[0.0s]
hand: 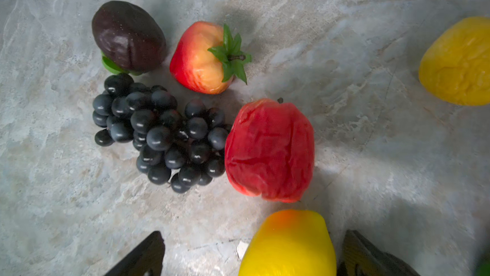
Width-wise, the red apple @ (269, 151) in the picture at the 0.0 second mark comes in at 6.2 centimeters.
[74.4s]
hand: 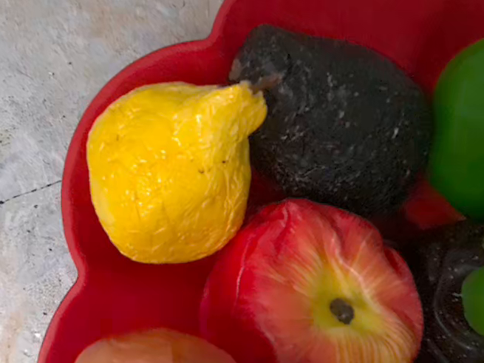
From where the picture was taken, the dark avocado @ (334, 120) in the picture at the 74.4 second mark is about 15.8 centimeters away.
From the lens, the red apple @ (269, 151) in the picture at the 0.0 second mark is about 12.1 centimeters away.
